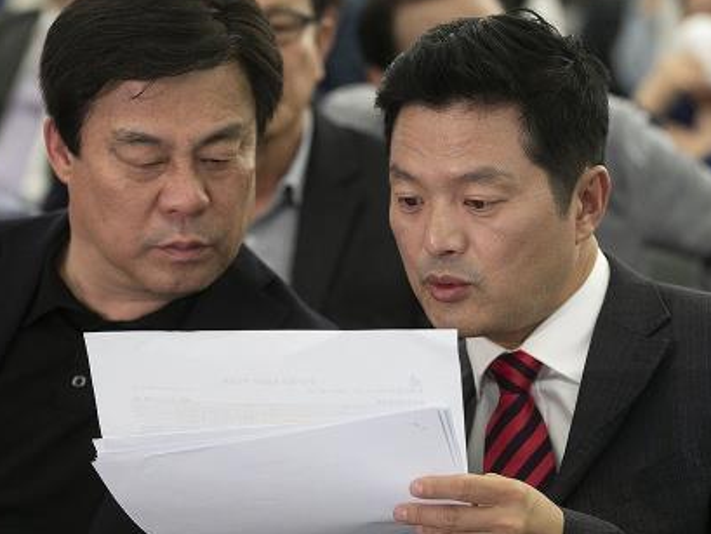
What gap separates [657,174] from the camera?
636 cm

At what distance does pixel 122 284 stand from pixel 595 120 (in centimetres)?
91

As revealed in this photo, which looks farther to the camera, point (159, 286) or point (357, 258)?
point (357, 258)

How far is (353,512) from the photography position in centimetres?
336

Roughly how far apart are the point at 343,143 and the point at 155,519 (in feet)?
8.69

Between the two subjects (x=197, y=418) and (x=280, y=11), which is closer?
(x=197, y=418)

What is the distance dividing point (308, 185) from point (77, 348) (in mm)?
1411

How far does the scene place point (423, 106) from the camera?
3.92 metres

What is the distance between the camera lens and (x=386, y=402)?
3464 millimetres

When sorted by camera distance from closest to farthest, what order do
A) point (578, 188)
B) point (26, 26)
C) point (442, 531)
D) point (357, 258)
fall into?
point (442, 531), point (578, 188), point (357, 258), point (26, 26)

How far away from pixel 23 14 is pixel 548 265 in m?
5.59

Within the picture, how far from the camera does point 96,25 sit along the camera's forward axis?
430 cm

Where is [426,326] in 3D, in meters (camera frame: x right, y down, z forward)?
(0.12, 0.10, 4.99)

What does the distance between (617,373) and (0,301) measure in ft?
3.65

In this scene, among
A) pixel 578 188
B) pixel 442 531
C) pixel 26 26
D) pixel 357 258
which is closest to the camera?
pixel 442 531

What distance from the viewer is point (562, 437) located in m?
3.98

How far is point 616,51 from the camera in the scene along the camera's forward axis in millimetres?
11402

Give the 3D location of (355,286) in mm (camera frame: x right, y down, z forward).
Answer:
(0, 35, 5583)

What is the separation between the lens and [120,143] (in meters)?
4.31

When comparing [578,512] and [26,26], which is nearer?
[578,512]

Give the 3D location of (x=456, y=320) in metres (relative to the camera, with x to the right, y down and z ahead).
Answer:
(0.13, 0.07, 3.89)

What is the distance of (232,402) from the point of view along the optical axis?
3.54 metres

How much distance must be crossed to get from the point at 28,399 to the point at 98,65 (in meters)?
0.53
